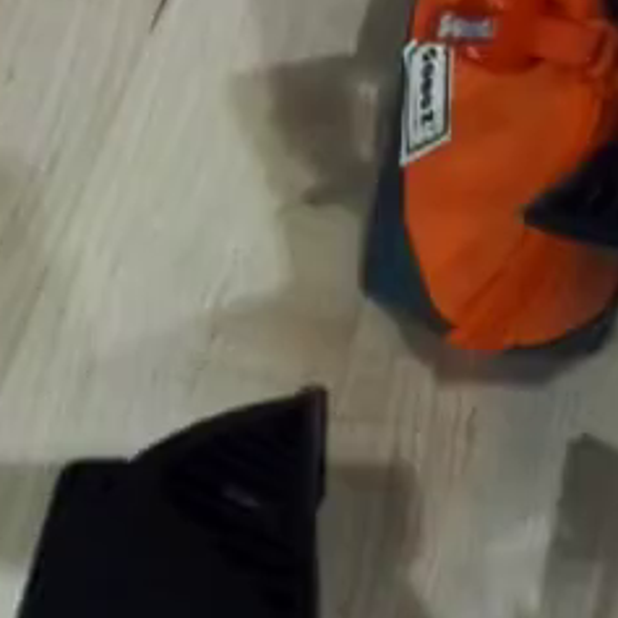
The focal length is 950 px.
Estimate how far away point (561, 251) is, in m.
0.233
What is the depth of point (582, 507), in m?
0.292
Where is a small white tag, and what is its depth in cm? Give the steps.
Position in the image: (426, 110)
Edges: (425, 153), (428, 43)
Size in pixels = √((428 − 425)² + (153 − 43)²) = 110 px
True size ≈ 3.2 cm
Depth = focal length × true size ÷ size in pixels = 950 × 3.2 ÷ 110 = 27.6 cm
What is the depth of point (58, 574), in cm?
14.1
